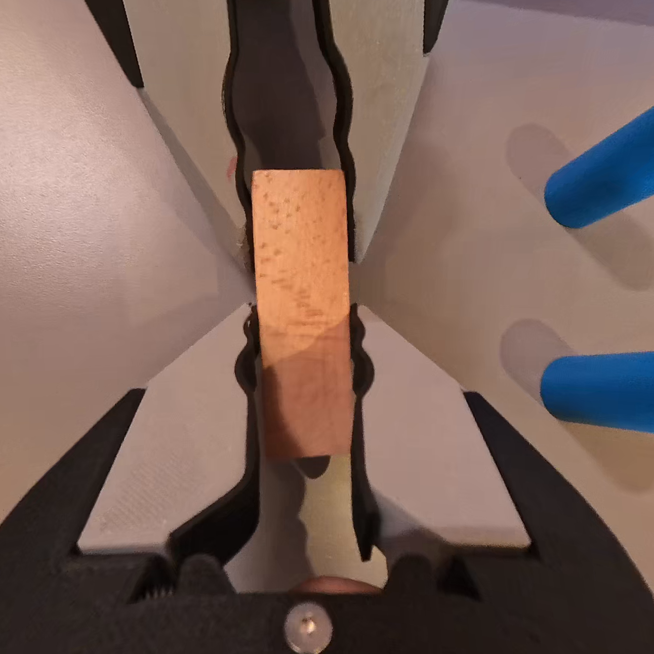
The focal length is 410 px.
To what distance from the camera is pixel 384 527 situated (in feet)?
0.228

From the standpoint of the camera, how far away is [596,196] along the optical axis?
17.6 cm

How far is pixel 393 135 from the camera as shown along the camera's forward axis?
0.404ft

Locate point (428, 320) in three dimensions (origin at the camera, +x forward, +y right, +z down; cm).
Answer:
(17.9, 4.3, -0.2)

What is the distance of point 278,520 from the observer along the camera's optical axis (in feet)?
0.508

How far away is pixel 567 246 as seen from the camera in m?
0.198

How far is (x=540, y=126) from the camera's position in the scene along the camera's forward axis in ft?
0.669

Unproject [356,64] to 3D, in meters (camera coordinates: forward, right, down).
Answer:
(0.112, 0.007, -0.068)

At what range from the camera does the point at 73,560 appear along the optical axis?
0.186 feet

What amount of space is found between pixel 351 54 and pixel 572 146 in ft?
0.480

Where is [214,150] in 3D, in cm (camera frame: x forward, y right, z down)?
(11.7, -3.2, -4.9)

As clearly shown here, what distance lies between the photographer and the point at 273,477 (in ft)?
0.514

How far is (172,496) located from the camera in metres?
0.067

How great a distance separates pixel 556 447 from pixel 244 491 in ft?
0.539
